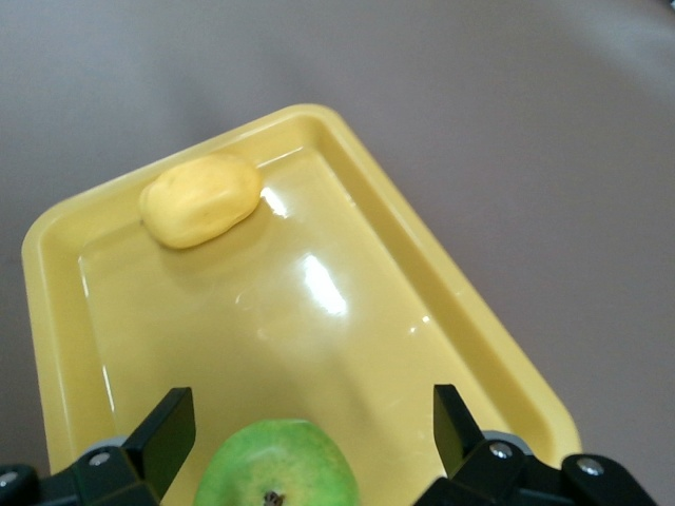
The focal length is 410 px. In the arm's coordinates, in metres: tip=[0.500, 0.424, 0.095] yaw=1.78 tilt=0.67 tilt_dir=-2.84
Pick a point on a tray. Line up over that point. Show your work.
Tray: pixel (324, 313)
Spot straight below the gripper: (334, 436)
Gap right in the image ~ -0.006 m
Gap up in the image ~ 0.080 m
Image right, in the arm's axes = (cos(yaw), sin(yaw)) = (cos(1.78), sin(1.78)) = (-0.208, 0.978)
Image up, in the arm's axes = (-sin(yaw), cos(yaw)) = (-0.978, -0.208)
Move = gap right * image right + gap up * image up = -0.006 * (-0.208, 0.978) + 0.080 * (-0.978, -0.208) = (-0.077, -0.023) m
Goal = tip + move = (0.500, 0.424) + (-0.077, -0.023) = (0.423, 0.401) m
Length of the move = sqrt((-0.077)**2 + (-0.023)**2) = 0.080 m
Already lined up (within 0.02 m)? 0.080 >= 0.02, so no
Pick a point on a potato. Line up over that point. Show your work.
Potato: pixel (209, 192)
Spot straight below the gripper: (334, 436)
Gap right in the image ~ -0.082 m
Gap up in the image ~ 0.154 m
Image right, in the arm's axes = (cos(yaw), sin(yaw)) = (cos(1.78), sin(1.78)) = (-0.208, 0.978)
Image up, in the arm's axes = (-sin(yaw), cos(yaw)) = (-0.978, -0.208)
Move = gap right * image right + gap up * image up = -0.082 * (-0.208, 0.978) + 0.154 * (-0.978, -0.208) = (-0.134, -0.112) m
Goal = tip + move = (0.500, 0.424) + (-0.134, -0.112) = (0.366, 0.312) m
Length of the move = sqrt((-0.134)**2 + (-0.112)**2) = 0.175 m
Already lined up (within 0.02 m)? 0.175 >= 0.02, so no
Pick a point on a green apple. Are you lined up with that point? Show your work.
Green apple: pixel (275, 463)
Spot straight below the gripper: (334, 436)
Gap right in the image ~ -0.020 m
Gap up in the image ~ -0.019 m
Image right, in the arm's axes = (cos(yaw), sin(yaw)) = (cos(1.78), sin(1.78)) = (-0.208, 0.978)
Image up, in the arm's axes = (-sin(yaw), cos(yaw)) = (-0.978, -0.208)
Move = gap right * image right + gap up * image up = -0.020 * (-0.208, 0.978) + (-0.019) * (-0.978, -0.208) = (0.023, -0.016) m
Goal = tip + move = (0.500, 0.424) + (0.023, -0.016) = (0.523, 0.408) m
Length of the move = sqrt(0.023**2 + (-0.016)**2) = 0.028 m
Lined up (within 0.02 m)? 0.028 >= 0.02, so no
